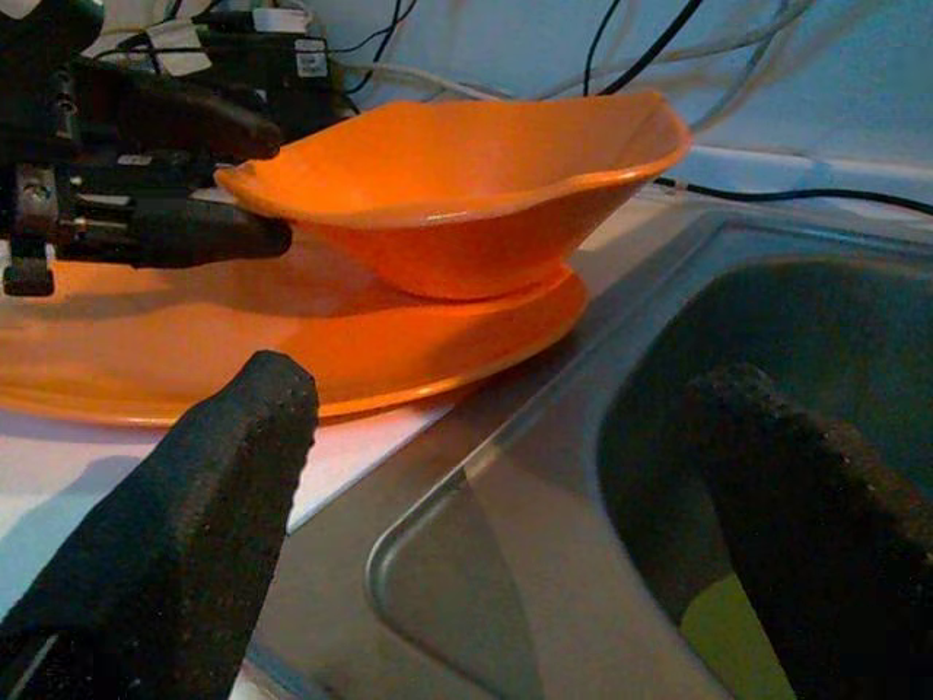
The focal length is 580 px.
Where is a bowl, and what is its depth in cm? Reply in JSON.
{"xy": [454, 183], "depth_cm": 33.8}
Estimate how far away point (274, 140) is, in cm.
26.6
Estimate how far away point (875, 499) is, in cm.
6.4
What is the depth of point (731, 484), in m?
0.087
